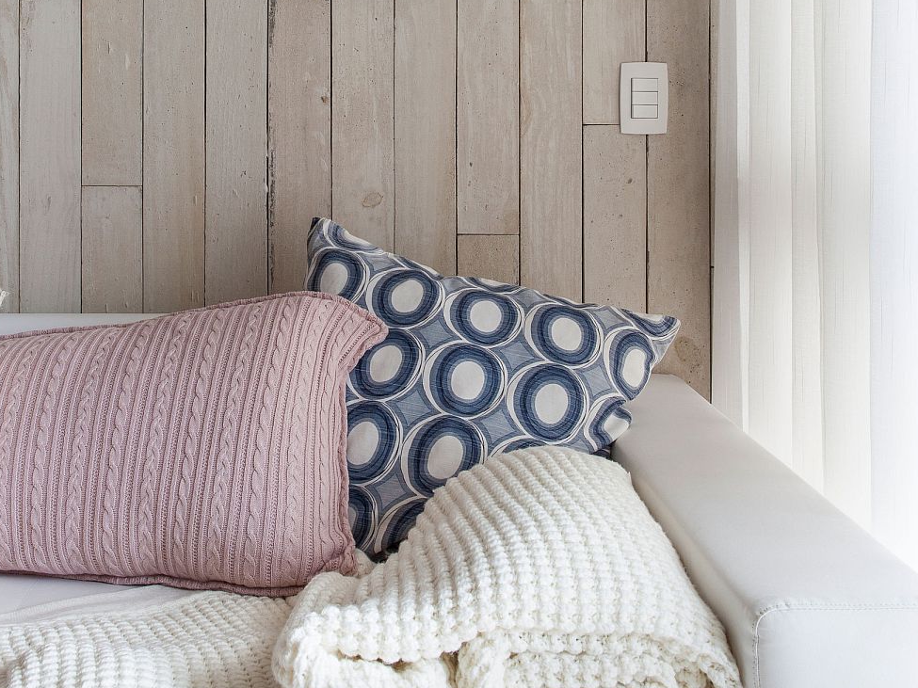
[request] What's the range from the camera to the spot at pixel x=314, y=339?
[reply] Somewhere near 2.177 meters.
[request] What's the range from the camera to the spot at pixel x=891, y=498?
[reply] Somewhere near 1.922 meters.
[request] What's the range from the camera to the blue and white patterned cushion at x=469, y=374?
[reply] Somewhere near 2.223 meters.
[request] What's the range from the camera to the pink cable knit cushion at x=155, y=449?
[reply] Somewhere near 2.101 meters.
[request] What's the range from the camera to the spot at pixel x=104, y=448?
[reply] Somewhere near 2.113 meters.
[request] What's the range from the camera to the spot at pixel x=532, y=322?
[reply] Somewhere near 2.276 meters.
